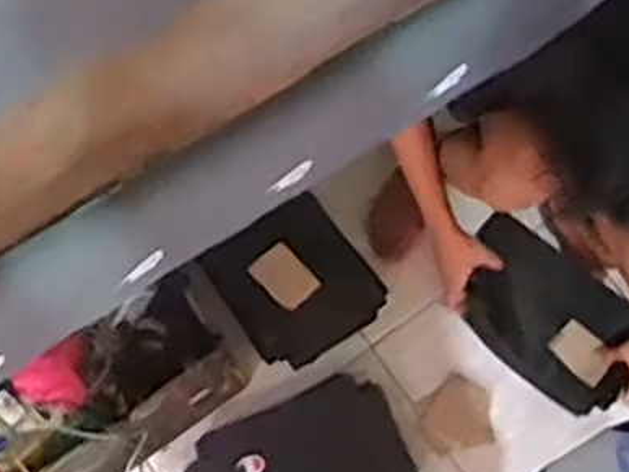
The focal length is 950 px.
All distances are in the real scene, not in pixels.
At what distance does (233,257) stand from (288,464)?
31.3 centimetres

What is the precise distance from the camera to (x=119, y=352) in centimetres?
139.2

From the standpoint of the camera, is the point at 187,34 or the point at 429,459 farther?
the point at 429,459

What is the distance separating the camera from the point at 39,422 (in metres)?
1.359

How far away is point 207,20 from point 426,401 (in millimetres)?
653

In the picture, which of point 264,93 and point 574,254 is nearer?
point 264,93

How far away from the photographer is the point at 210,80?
1294 mm

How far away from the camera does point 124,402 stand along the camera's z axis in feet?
4.584

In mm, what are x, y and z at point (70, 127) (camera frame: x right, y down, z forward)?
(-325, -144, 1262)

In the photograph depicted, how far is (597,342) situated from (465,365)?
196 millimetres

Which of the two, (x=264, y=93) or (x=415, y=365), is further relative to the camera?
(x=415, y=365)

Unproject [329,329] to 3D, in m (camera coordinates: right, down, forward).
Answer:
(0.022, 0.140, 1.454)

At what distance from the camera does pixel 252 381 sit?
1453mm

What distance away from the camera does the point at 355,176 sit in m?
1.403

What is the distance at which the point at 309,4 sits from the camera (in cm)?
128.7

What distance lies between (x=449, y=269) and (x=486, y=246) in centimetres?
6.6

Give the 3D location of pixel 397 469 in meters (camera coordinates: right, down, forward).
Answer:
(0.122, 0.341, 1.435)

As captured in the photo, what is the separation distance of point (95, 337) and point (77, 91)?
0.363 meters

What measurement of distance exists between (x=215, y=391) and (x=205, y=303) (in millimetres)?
143

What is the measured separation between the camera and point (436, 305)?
145.8 centimetres

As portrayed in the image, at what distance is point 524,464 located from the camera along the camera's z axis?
1.431 metres
